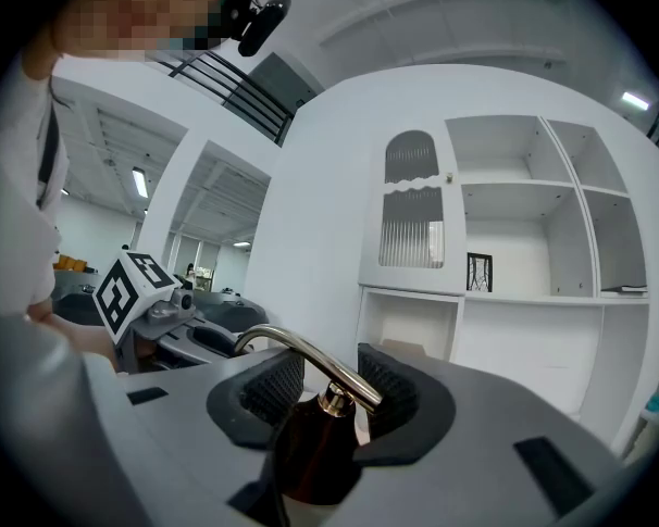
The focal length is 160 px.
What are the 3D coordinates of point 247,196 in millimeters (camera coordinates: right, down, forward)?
(-1407, -1149, 2540)

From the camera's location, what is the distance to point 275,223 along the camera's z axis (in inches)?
55.25

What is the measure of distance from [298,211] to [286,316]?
2.571 feet

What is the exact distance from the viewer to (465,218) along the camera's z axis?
52.4 centimetres

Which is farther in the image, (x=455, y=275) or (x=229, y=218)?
(x=229, y=218)

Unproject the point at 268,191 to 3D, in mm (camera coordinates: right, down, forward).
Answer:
(-682, -792, 1679)

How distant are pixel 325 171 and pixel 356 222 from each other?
22.31 inches

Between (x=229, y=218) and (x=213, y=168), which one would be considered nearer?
(x=213, y=168)

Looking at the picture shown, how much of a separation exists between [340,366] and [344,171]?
1.154 meters

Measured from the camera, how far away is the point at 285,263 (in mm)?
1190

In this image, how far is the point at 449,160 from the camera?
1.267 feet

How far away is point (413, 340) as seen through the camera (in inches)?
22.28

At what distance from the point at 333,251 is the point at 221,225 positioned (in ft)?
14.726

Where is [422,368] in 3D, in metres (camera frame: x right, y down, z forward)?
(0.046, 0.053, 0.067)

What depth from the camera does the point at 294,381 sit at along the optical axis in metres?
0.091

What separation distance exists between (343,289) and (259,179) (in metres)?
1.723

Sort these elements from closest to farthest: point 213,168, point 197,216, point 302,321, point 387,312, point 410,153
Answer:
1. point 410,153
2. point 387,312
3. point 302,321
4. point 213,168
5. point 197,216

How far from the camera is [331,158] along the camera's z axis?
1.138 metres

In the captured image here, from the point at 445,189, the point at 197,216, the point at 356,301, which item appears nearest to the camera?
the point at 445,189

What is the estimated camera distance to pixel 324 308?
88.8 cm

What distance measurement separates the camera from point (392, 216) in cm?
48.1

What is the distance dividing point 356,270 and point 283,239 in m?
0.717

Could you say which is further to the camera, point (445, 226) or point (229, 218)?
point (229, 218)
